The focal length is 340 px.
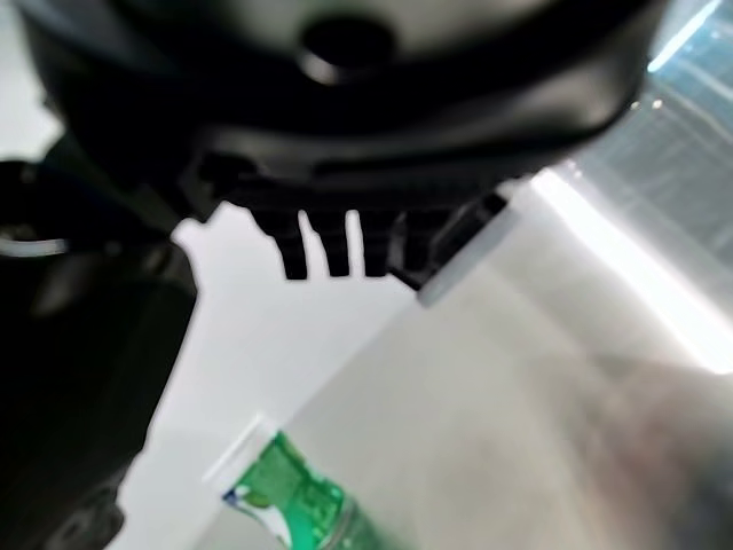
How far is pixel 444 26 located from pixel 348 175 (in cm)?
2.6

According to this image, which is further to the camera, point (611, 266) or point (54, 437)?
point (611, 266)

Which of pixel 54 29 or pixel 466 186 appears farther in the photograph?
pixel 466 186

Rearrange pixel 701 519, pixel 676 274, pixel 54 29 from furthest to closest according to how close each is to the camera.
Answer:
pixel 676 274, pixel 701 519, pixel 54 29

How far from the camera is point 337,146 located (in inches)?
2.11

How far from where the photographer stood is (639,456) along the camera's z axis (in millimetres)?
134

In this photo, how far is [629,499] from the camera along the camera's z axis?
0.126m

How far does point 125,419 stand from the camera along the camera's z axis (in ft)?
0.192

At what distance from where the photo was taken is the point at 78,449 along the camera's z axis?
54mm

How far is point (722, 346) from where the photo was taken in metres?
0.158

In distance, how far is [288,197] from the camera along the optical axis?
0.071 meters

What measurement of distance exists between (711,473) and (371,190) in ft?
0.487

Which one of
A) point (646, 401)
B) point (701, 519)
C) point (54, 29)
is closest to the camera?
point (54, 29)

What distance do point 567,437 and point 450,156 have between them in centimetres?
16.2

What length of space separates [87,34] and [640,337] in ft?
0.768

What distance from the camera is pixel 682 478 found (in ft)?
0.390

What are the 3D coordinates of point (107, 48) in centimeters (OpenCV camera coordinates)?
(-3.2, -3.0, 4.3)

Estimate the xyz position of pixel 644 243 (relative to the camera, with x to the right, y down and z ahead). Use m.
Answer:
(0.203, -0.032, 0.252)

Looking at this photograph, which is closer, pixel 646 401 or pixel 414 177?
pixel 414 177

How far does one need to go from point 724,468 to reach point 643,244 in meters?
0.184

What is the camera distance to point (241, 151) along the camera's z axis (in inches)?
2.19

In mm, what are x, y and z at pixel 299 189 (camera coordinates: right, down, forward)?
(-13, -19, 68)

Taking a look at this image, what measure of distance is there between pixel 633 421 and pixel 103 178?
7.72 inches
